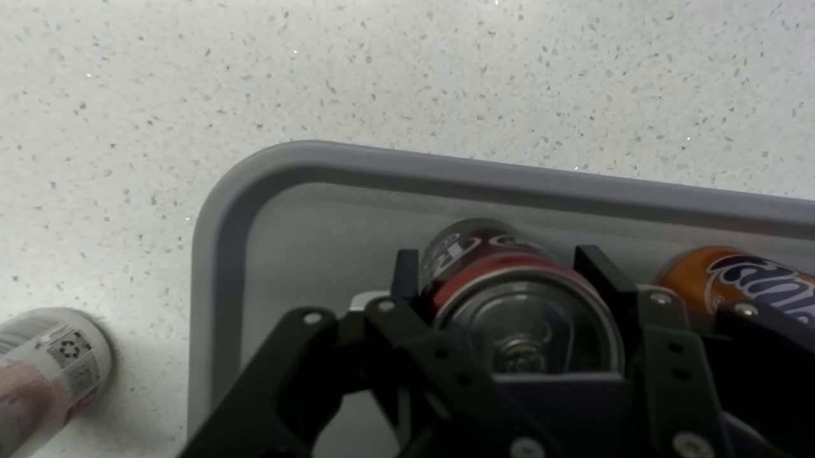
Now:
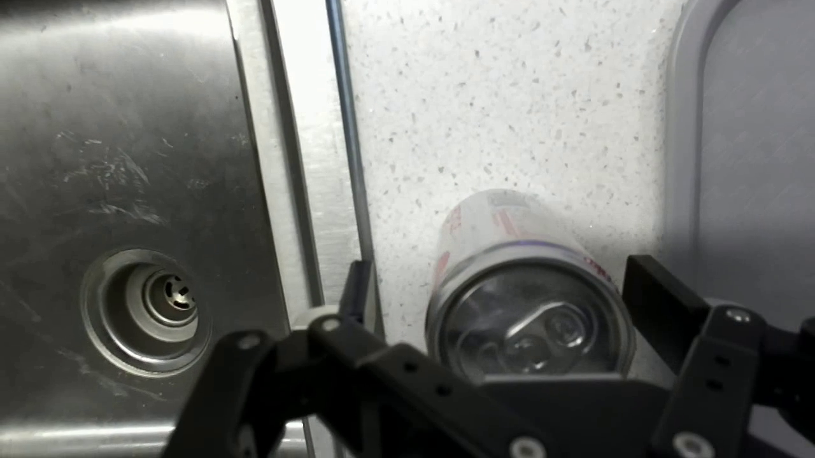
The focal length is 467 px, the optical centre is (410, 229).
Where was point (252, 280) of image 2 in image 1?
out of view
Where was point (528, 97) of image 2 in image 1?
[99, 231]
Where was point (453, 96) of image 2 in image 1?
[30, 216]
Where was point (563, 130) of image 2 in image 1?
[129, 265]
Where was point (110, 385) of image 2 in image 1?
out of view
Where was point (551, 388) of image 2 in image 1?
on the gripper
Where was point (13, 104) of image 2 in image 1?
out of view
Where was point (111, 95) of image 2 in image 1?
out of view
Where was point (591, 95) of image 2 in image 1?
[156, 239]
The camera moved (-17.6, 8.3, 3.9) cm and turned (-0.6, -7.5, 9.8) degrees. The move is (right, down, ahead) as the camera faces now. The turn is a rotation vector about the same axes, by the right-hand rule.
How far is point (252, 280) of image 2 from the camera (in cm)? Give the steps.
Match in image 1: out of view, so can't triangulate
Depth by eye ≈ 36.2 cm
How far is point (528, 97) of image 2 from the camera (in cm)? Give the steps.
Match in image 1: (99, 231)
Lens distortion: small
Corrected for the turn = (99, 231) rotated by (0.6, 7.5, -9.8) degrees = (184, 270)
Disparity in x = 184 − 528 = -344 px
Pixels from centre = 184 − 410 = -226 px
Depth = (focal length × move right − pixels from centre × move ahead) / disparity = (467 × (-17.6) − (-226) × 3.9) / (-344) = (-8219.2 − (-881.4)) / (-344) = -7337.8 / (-344) = 21.3 cm
